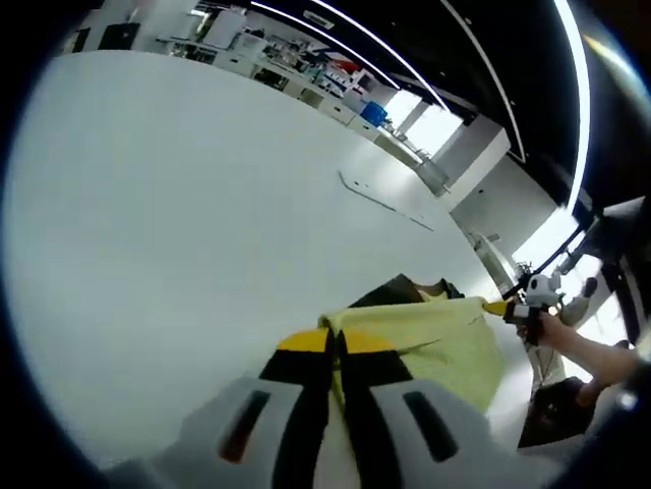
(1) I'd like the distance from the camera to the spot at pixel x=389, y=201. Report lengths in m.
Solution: 0.426 meters.
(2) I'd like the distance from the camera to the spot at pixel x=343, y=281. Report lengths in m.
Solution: 0.191 meters.
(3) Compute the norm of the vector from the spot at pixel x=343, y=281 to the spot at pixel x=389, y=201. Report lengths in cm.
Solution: 28.2 centimeters.
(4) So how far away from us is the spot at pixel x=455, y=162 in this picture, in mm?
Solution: 3633 millimeters.
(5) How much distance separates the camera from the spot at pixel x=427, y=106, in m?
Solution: 5.012 meters.
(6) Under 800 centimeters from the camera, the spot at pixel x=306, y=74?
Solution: Yes.
